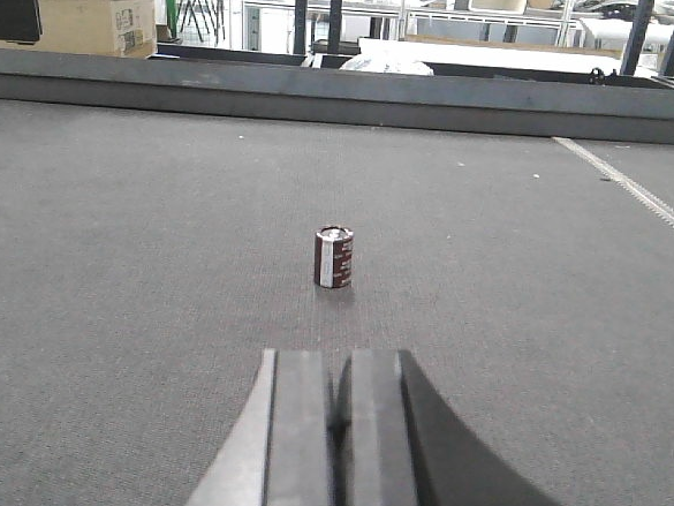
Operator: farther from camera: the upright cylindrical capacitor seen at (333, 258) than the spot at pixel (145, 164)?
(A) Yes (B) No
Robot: B
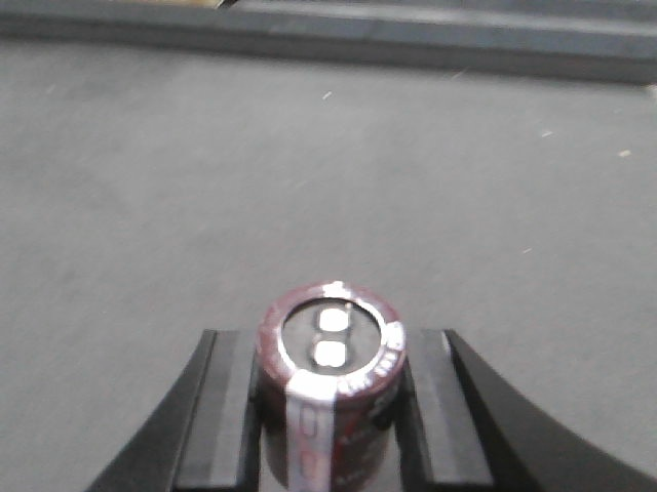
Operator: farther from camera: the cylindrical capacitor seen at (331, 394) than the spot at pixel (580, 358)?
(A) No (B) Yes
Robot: A
